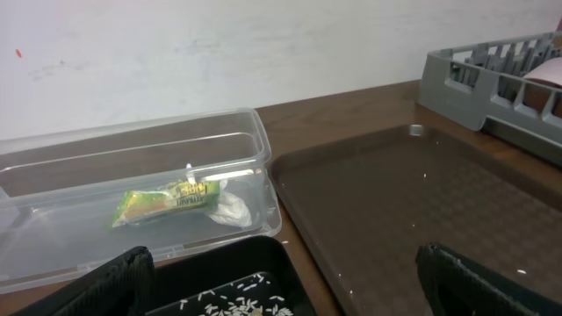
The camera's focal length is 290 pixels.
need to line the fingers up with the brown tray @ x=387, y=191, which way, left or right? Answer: right
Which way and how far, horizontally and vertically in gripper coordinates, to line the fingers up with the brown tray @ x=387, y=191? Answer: right 13.3 cm, then down 12.6 cm
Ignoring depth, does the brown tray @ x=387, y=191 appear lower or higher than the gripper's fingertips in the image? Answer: higher
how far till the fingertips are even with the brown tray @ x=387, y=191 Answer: 23.7 cm
